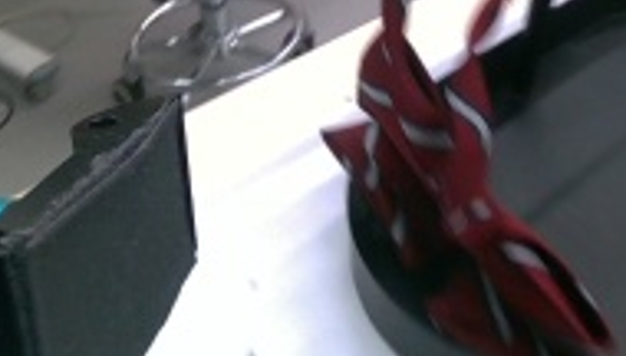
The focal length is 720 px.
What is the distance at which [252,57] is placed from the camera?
1.38 meters

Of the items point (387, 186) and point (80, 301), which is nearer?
point (80, 301)

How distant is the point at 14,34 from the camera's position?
1704 mm

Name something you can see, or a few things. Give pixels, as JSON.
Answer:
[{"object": "tie", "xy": [443, 182]}]

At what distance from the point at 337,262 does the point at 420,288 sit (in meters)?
0.04

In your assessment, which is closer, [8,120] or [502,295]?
[502,295]

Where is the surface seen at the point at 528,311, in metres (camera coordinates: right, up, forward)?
(0.069, -0.043, 0.227)

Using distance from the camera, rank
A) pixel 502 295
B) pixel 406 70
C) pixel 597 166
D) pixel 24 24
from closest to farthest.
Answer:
pixel 406 70 < pixel 502 295 < pixel 597 166 < pixel 24 24

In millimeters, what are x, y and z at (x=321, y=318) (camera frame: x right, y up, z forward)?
(4, -52, 277)

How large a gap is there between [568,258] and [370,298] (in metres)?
0.09

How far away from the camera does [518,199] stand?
0.31 m

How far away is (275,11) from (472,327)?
4.133 ft

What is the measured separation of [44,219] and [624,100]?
0.33 m

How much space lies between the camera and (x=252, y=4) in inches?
57.46

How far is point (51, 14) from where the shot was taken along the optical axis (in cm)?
175.5

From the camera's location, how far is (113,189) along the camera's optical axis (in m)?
0.08

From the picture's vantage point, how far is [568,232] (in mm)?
289

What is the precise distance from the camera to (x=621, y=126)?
33.0 cm
